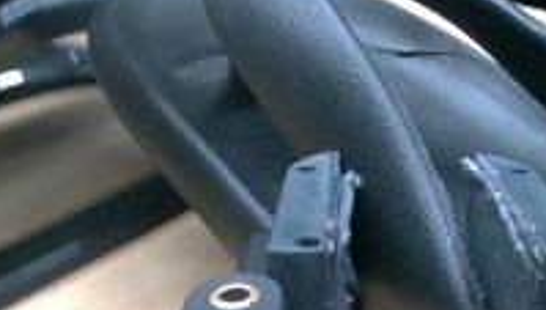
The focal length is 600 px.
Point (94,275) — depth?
27.2 cm
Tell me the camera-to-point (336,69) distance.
11.2 cm
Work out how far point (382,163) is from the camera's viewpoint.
9.7 cm
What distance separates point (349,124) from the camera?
10.4 cm
